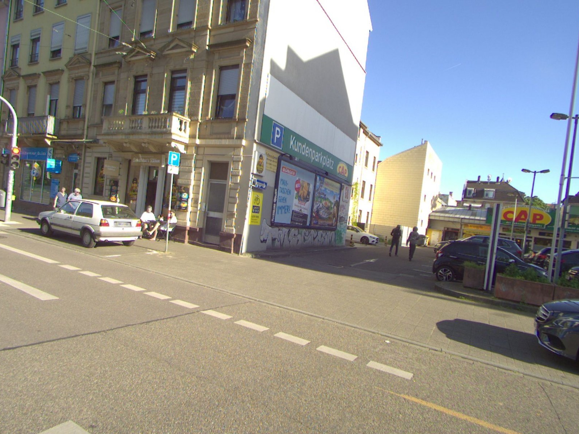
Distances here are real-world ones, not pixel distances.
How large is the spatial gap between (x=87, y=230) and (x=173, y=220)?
342 cm

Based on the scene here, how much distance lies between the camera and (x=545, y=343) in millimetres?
5919

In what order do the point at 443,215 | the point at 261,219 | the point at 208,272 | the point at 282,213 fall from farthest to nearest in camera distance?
the point at 443,215, the point at 282,213, the point at 261,219, the point at 208,272

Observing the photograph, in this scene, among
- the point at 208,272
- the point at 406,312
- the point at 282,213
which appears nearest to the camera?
the point at 406,312

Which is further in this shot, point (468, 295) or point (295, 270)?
point (295, 270)

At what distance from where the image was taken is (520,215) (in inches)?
1784

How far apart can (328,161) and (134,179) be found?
395 inches

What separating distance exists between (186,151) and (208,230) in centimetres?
329

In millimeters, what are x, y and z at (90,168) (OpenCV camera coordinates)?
(-10054, -2347, 17627)

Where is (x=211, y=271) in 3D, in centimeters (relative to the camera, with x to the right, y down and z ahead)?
(-215, 144, 963)

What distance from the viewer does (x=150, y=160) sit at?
1523 cm

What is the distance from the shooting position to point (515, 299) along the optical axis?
9.46 meters

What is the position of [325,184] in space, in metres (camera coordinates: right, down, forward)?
(1.94, -1.65, 19.41)

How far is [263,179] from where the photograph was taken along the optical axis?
46.0ft

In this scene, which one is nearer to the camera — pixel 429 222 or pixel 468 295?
pixel 468 295

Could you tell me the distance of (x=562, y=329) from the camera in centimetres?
579

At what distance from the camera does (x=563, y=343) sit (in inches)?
224

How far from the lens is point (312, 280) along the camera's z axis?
10.1 metres

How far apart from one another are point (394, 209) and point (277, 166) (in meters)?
33.8

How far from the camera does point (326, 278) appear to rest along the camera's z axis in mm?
10598

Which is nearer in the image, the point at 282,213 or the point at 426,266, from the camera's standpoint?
the point at 282,213

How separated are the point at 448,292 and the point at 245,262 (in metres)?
6.08

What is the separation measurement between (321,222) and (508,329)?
12.5 meters
